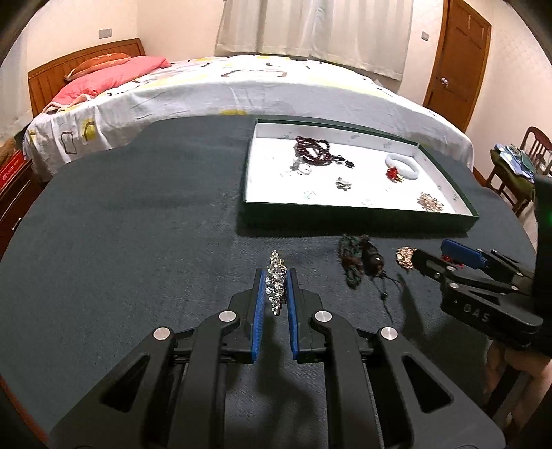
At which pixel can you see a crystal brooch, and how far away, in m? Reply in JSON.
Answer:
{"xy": [276, 283], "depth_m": 0.122}

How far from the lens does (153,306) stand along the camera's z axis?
0.464 feet

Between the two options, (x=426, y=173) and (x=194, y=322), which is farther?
(x=426, y=173)

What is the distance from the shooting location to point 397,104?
0.454m

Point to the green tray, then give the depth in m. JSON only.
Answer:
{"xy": [359, 216], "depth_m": 0.192}

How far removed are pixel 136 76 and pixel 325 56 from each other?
1.438 metres

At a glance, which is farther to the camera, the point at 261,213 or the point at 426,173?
the point at 426,173

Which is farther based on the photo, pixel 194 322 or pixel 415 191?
pixel 415 191

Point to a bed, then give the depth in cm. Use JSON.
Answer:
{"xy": [242, 90], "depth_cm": 46.8}

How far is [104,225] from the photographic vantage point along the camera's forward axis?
18.9 centimetres

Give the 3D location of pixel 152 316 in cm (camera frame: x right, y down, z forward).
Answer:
(-9.8, 7.3, 13.6)

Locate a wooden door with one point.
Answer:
(455, 59)

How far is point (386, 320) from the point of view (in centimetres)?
14.8

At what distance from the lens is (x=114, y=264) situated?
0.160 meters

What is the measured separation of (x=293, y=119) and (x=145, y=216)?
1.312ft

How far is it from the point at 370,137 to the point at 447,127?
0.423m

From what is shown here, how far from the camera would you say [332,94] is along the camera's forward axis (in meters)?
0.462

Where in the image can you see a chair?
(503, 167)

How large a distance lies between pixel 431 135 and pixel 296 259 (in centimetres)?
62.8

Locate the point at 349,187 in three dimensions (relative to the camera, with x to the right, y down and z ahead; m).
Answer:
(0.095, -0.046, 0.263)

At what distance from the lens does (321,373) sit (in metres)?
0.120

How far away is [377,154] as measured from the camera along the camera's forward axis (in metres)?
0.342
